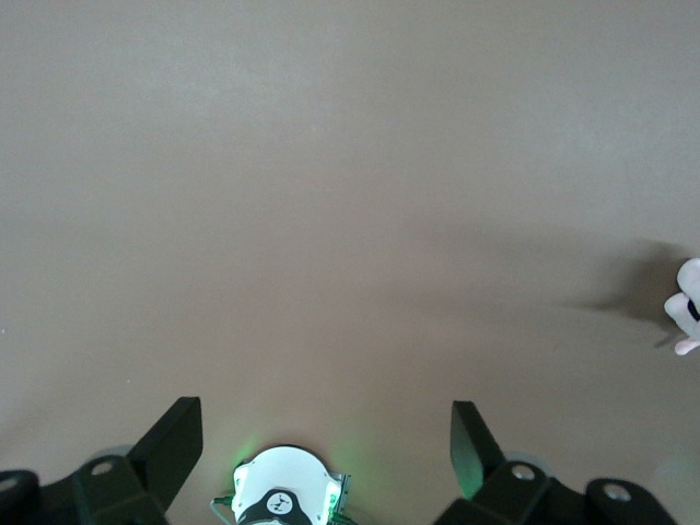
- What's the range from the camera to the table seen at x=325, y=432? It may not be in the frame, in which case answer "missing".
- Roughly 27.3 in from the viewpoint.
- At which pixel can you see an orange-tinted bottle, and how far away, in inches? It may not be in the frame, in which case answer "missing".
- missing
